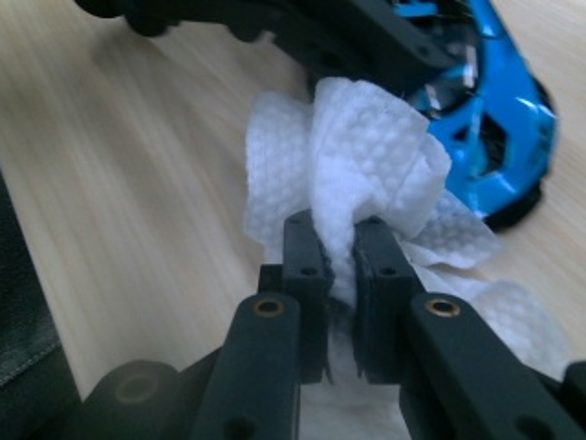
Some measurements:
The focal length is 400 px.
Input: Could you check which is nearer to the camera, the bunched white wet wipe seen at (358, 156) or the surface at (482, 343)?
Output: the surface at (482, 343)
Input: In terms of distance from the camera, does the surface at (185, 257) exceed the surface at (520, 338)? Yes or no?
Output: yes
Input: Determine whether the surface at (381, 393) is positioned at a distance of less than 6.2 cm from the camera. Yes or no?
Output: no
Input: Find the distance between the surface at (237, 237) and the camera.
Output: about 12.6 cm
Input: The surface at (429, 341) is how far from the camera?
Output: about 6.0 cm
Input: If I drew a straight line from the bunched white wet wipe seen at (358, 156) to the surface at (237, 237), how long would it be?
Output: about 5.3 cm
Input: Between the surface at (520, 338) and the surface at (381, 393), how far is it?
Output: about 3.4 cm
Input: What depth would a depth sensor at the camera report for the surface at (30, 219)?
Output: about 13.6 cm
